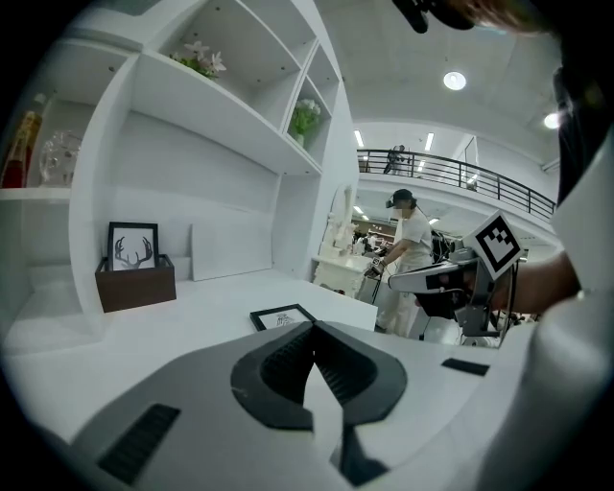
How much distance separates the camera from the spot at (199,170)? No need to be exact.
approximately 16 in

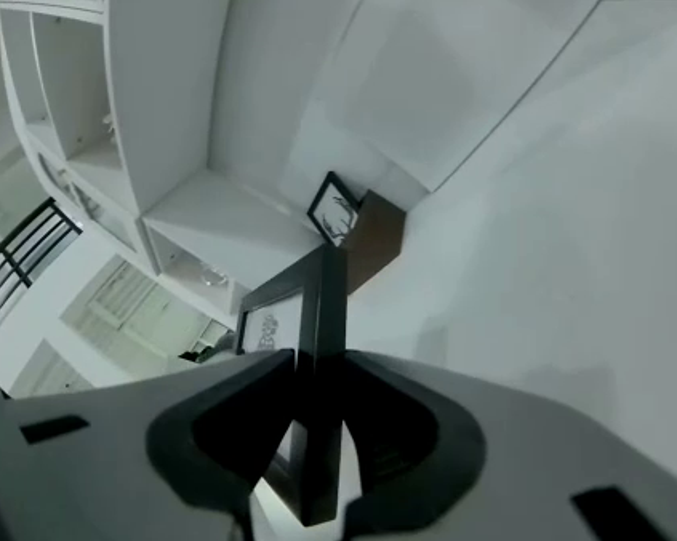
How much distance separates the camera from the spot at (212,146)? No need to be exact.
approximately 21 in

